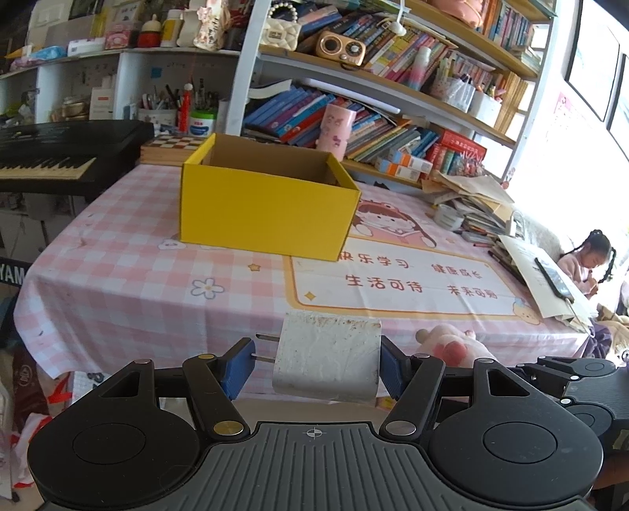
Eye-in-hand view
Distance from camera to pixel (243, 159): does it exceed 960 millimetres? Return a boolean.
False
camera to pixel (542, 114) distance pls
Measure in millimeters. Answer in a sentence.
By my estimate, pixel (542, 114) is 980 millimetres from the camera.
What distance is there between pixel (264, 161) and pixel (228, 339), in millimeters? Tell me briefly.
Straight-line distance, pixel (264, 161) to pixel (228, 339): 353 millimetres.
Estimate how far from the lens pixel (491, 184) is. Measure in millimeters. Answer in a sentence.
In this image, the depth of pixel (491, 184) is roughly 835 millimetres.
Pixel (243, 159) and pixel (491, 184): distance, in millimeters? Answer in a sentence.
distance from pixel (243, 159) to pixel (491, 184) is roughly 799 millimetres
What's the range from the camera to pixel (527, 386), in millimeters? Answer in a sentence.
From the viewpoint of this photo, pixel (527, 386) is 67 millimetres away.
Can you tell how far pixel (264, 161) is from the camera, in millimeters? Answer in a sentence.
The range from the camera to pixel (264, 161) is 532 millimetres.
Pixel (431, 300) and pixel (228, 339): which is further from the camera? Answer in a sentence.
Seen from the camera, of pixel (431, 300) and pixel (228, 339) the further one is pixel (431, 300).
